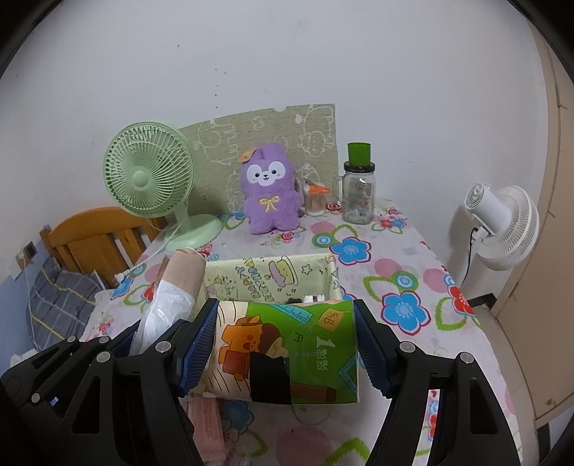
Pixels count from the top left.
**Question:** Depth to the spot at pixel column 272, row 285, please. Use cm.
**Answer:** 29.4 cm.

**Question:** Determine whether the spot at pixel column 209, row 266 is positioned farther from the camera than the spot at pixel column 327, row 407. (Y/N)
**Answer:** Y.

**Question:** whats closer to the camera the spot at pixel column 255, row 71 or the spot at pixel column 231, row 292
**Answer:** The spot at pixel column 231, row 292.

